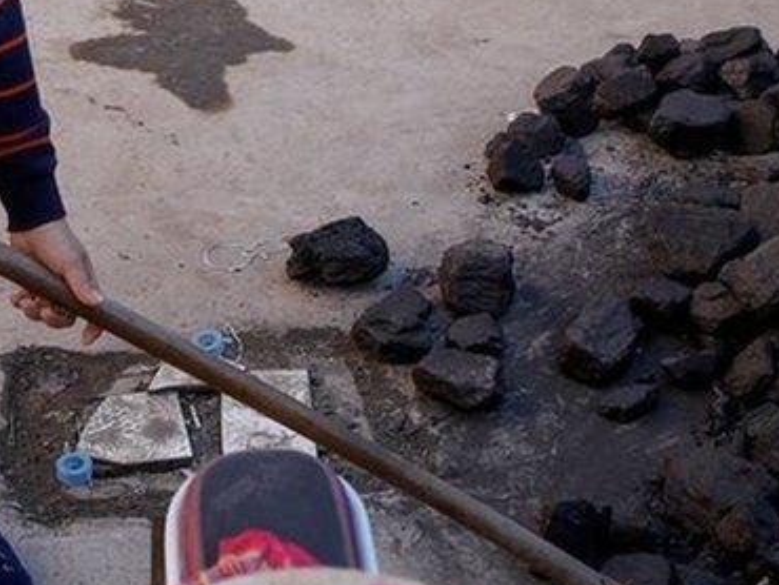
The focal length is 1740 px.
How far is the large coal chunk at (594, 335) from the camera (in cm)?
355.7
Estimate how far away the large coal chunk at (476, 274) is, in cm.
376.4
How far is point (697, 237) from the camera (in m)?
3.79
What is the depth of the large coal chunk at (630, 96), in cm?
446.5
